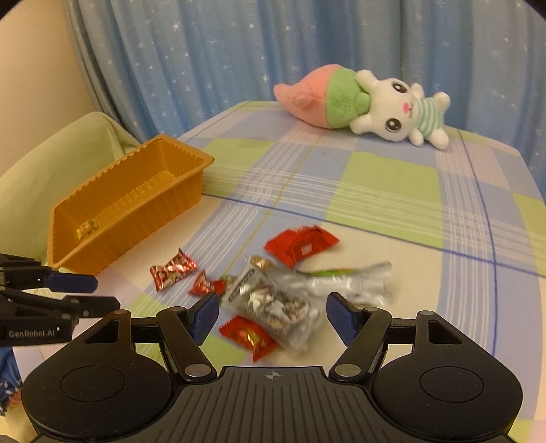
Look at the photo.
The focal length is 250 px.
1. what's the real distance the red-white candy near <172, 269> to the red-green candy near <206, 284>
Tell me briefly.
My estimate is 5.5cm.
2. Checking: how far is the orange tray near <191, 160> from my camera right now? Tell me briefly.
About 36.1cm from the camera.
3. What's the camera depth reading for the point at <197, 254>? Tell me briefly.
The camera is 30.0cm from the point at <197, 254>.
4. Say how far the small red sachet near <247, 336> is from the point at <54, 224>. Tell me briefly.
Around 37.0cm, point to point.
5. What distance is the small red sachet near <247, 336> from the camera at? Tell me briefly.
About 20.0cm.
6. Judging by depth only, is the point at <110, 108> nearer to the viewer than the flat red packet near <302, 245>? (Y/N)
N
7. Which is further off, the small yellow candy near <88, 227> or the red-white candy near <172, 269>? Tell me briefly.
I'd go with the small yellow candy.
8. How much more depth does the point at <217, 93> have than the point at <81, 271>? Tell me briefly.
Just about 54.6cm.
